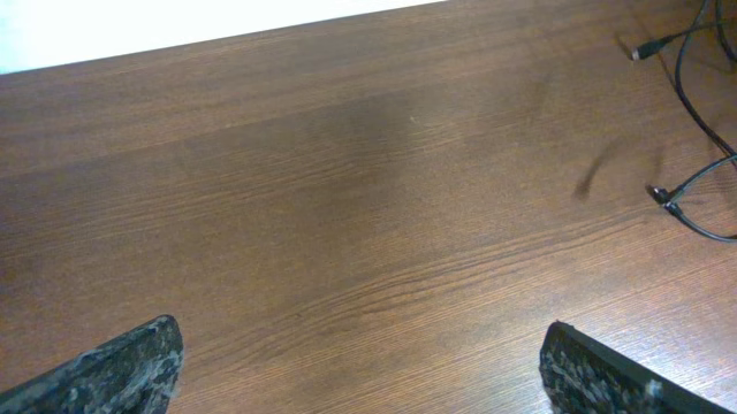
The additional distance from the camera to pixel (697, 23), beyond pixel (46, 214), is 229 mm.
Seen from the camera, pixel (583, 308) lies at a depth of 425 mm.
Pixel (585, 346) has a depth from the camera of 80 mm.
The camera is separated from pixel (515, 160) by 490 mm.
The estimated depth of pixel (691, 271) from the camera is 456 mm.
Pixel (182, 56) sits 499 mm from the camera.
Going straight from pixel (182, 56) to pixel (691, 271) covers 709 mm.
